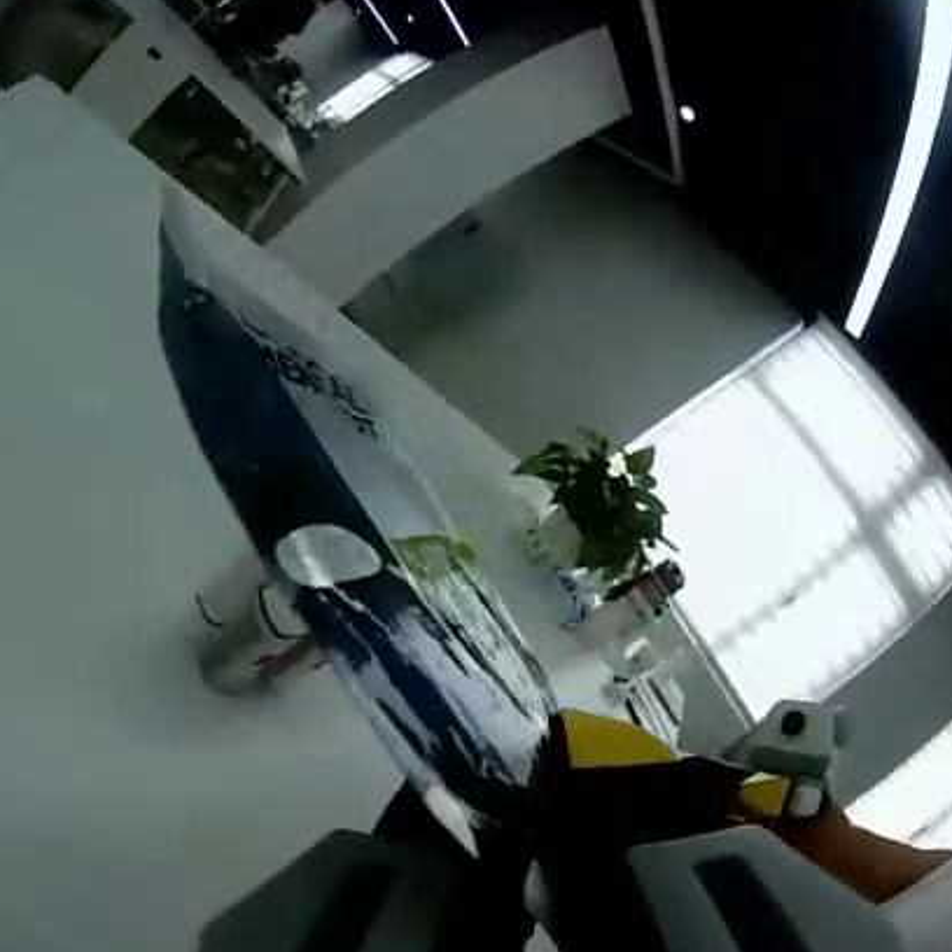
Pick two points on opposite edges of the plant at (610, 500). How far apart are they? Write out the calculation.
Actual span ≈ 31.3 cm
Edges: (573, 446), (645, 552)
Span in pixels = sqrt((645 - 573)^2 + (552 - 446)^2) = 128 px
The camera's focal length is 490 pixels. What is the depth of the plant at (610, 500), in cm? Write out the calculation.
Depth = focal length * actual span / span in pixels = 490 * 31.3 / 128 = 119.8 cm
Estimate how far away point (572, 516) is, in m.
1.13
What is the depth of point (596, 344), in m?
2.81
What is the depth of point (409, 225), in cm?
242.5
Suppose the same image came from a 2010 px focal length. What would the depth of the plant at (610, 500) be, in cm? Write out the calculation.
Depth = focal length * actual span / span in pixels = 2010 * 31.3 / 128 = 491.5 cm
